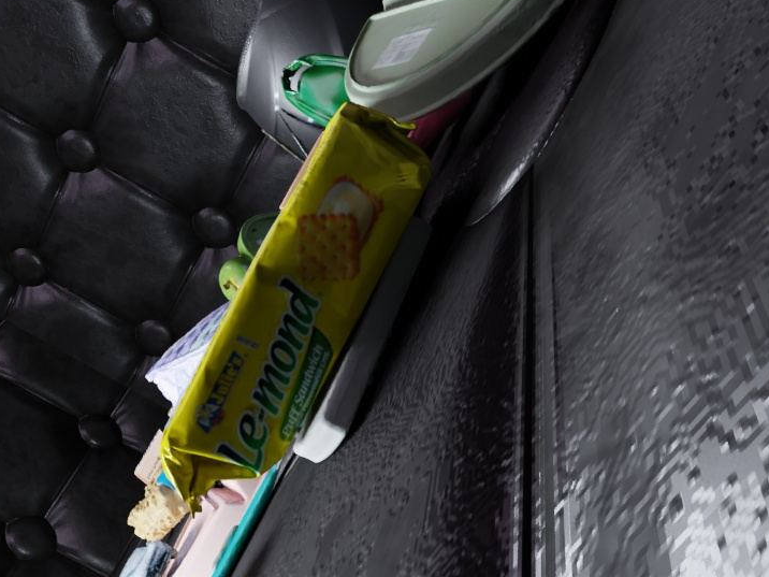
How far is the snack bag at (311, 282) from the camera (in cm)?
58.4
